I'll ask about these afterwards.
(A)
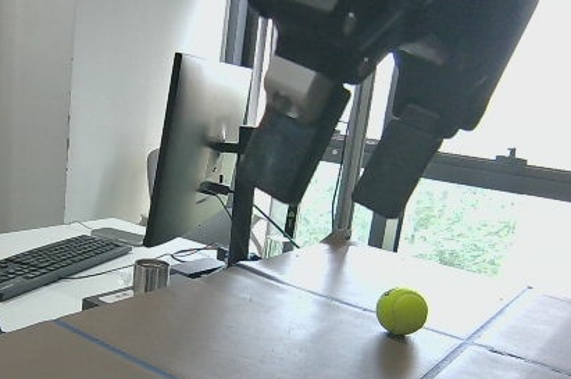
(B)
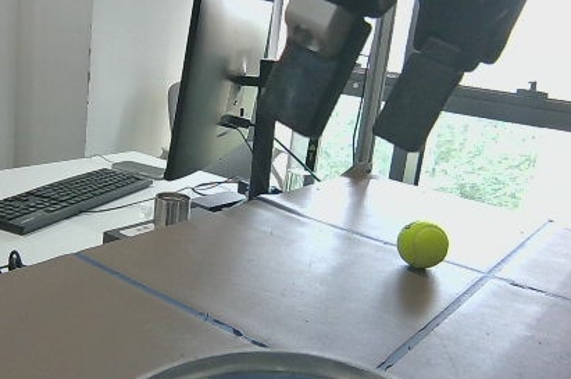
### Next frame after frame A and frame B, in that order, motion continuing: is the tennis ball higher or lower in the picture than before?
higher

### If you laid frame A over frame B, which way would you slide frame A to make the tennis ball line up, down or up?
up

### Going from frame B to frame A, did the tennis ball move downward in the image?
yes

